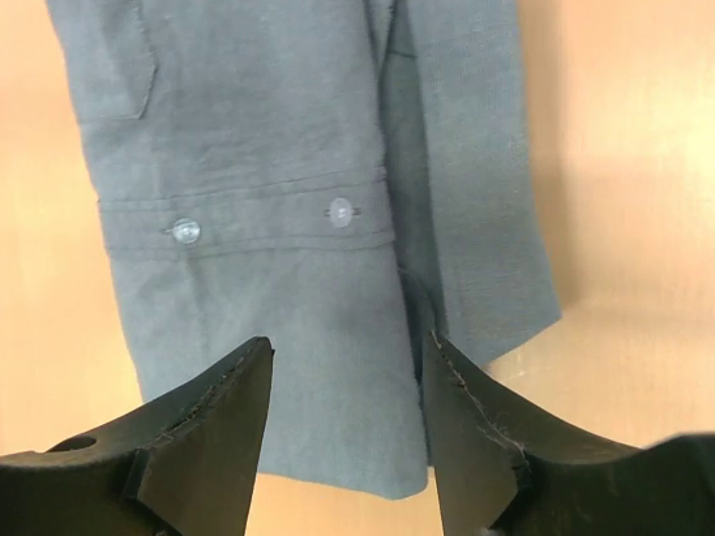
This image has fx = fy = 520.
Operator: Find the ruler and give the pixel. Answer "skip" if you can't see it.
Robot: skip
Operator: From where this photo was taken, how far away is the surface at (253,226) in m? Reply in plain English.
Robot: 0.229 m.
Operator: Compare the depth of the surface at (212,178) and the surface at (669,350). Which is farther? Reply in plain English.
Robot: The surface at (212,178), by depth.
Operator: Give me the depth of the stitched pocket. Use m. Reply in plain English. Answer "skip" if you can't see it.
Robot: Somewhere near 0.217 m.
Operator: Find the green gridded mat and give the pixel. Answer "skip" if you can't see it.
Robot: skip
